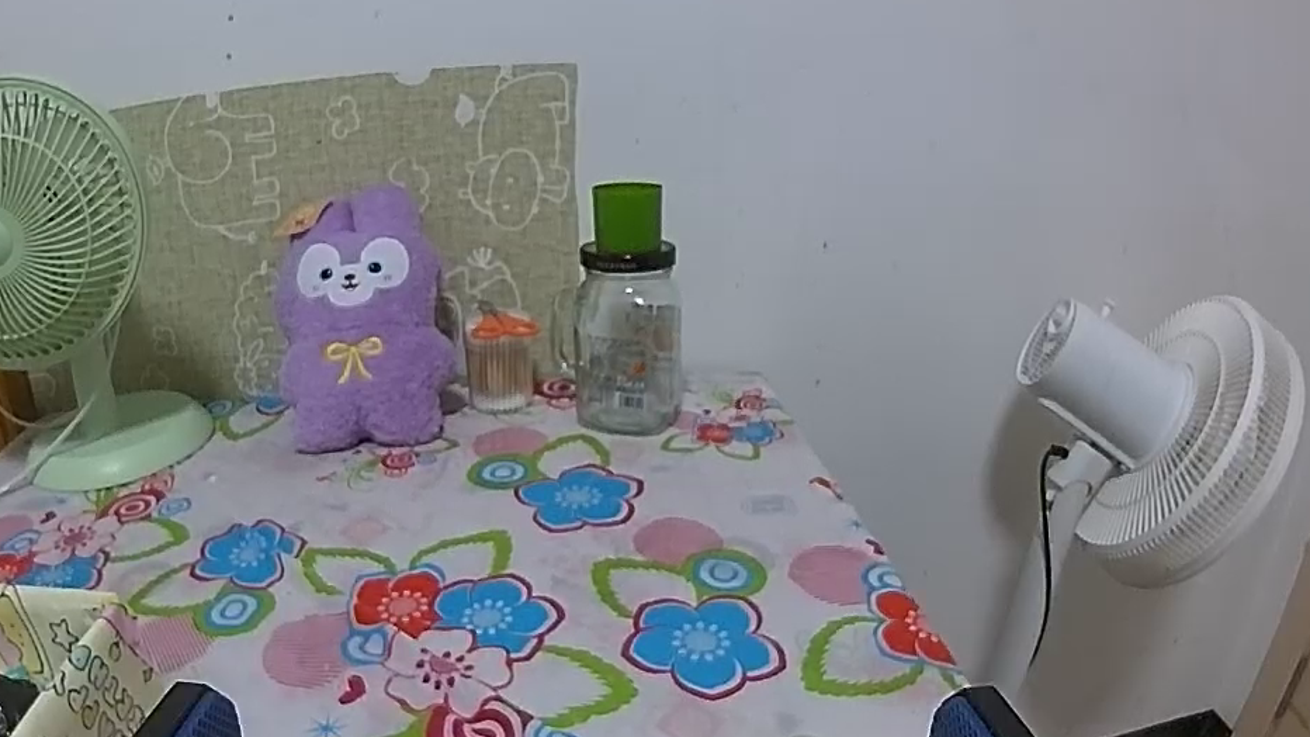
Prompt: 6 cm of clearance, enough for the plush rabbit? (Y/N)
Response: N

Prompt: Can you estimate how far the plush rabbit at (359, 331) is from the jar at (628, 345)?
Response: The segment joining the jar and the plush rabbit has a length of 20.5 cm.

